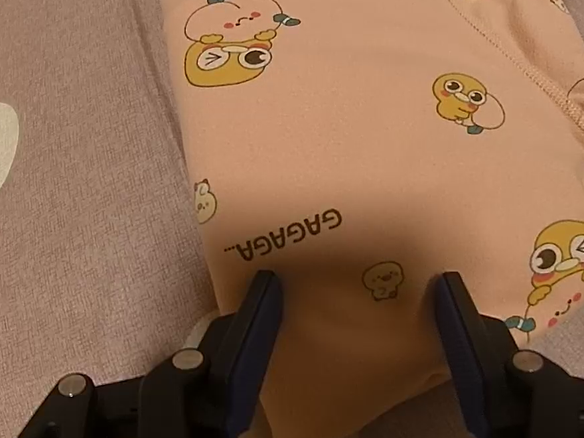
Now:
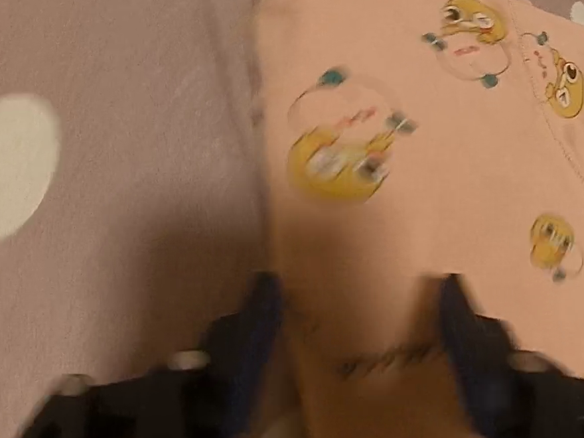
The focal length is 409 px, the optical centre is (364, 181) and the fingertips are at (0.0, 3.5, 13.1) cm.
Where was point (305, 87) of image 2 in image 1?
[194, 9]
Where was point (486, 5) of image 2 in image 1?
out of view
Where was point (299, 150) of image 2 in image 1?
[190, 54]
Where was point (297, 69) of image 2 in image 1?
out of view
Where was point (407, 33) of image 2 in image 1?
out of view
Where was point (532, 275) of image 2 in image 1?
[441, 128]
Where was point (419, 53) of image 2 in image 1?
out of view
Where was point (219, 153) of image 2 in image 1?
[144, 99]
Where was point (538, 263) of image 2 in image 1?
[446, 116]
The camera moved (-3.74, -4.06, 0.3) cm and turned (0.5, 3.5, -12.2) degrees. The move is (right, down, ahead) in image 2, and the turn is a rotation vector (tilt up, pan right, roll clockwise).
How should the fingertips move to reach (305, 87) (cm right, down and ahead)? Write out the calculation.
In image 1: (194, 9)
Lens distortion: too large to triangulate
Depth by eye ≈ 13.1 cm
Right of the camera = (x - centre x) · depth / focal length = (305 - 364) · 13.1 / 409 = -1.9 cm
Down from the camera = (y - centre y) · depth / focal length = (87 - 181) · 13.1 / 409 = -3.0 cm
Offset = (right, down, depth) - fingertips = (-1.9, -3.0, 13.1) - (0.0, 3.5, 13.1) = (-1.9, -6.5, 0.0) cm
Would the fingertips close on that exact spot? no
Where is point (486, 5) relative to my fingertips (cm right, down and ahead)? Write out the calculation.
In image 1: out of view, so can't triangulate
Depth by eye ≈ 17.5 cm
Right of the camera ≈ 5.8 cm
Down from the camera ≈ -8.3 cm
Offset = (right, down, depth) - fingertips = (5.8, -8.3, 17.5) - (0.0, 3.5, 13.1) = (5.8, -11.8, 4.4) cm
Would the fingertips close on that exact spot? no
